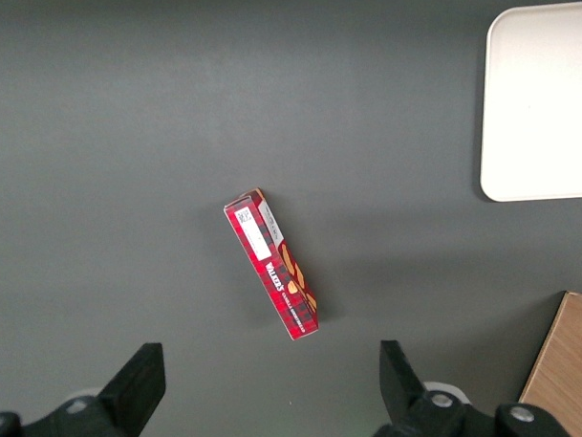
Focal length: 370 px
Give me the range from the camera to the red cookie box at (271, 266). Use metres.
It's about 0.514 m away.
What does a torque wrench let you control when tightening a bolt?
It lets you control how much turning force is applied to the bolt.
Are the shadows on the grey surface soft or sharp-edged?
Mostly soft.
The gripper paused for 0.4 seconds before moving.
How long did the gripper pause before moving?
The gripper paused for 0.4 seconds.
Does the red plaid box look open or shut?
It looks shut.
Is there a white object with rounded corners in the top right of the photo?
Yes, there is a white object with rounded corners there.
